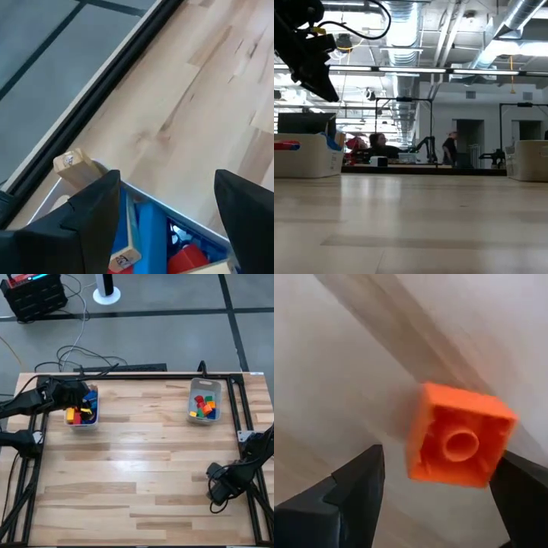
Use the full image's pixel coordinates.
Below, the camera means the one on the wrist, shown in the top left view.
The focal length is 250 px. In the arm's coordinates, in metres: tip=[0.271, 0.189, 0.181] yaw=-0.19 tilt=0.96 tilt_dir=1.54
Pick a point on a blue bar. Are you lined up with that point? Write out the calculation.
Blue bar: at (150, 228)
Going straight down, the gripper lands at: (190, 241)
Gap right in the image ~ -0.030 m
Gap up in the image ~ 0.007 m
Image right, in the arm's axes = (cos(yaw), sin(yaw)) = (cos(-0.19), sin(-0.19)) = (0.982, -0.189)
Image up, in the arm's axes = (-sin(yaw), cos(yaw)) = (0.189, 0.982)
Move = gap right * image right + gap up * image up = -0.030 * (0.982, -0.189) + 0.007 * (0.189, 0.982) = (-0.028, 0.013) m
Goal = tip + move = (0.271, 0.189) + (-0.028, 0.013) = (0.243, 0.202) m
Length of the move = sqrt((-0.028)**2 + 0.013**2) = 0.031 m
Lined up (within 0.02 m)? 0.031 >= 0.02, so no
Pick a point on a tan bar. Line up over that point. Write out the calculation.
Tan bar: at (75, 163)
Going straight down, the gripper lands at: (190, 241)
Gap right in the image ~ -0.079 m
Gap up in the image ~ 0.048 m
Image right, in the arm's axes = (cos(yaw), sin(yaw)) = (cos(-0.19), sin(-0.19)) = (0.982, -0.189)
Image up, in the arm's axes = (-sin(yaw), cos(yaw)) = (0.189, 0.982)
Move = gap right * image right + gap up * image up = -0.079 * (0.982, -0.189) + 0.048 * (0.189, 0.982) = (-0.069, 0.062) m
Goal = tip + move = (0.271, 0.189) + (-0.069, 0.062) = (0.202, 0.251) m
Length of the move = sqrt((-0.069)**2 + 0.062**2) = 0.093 m
Lined up to begin with (within 0.02 m)? 0.093 >= 0.02, so no
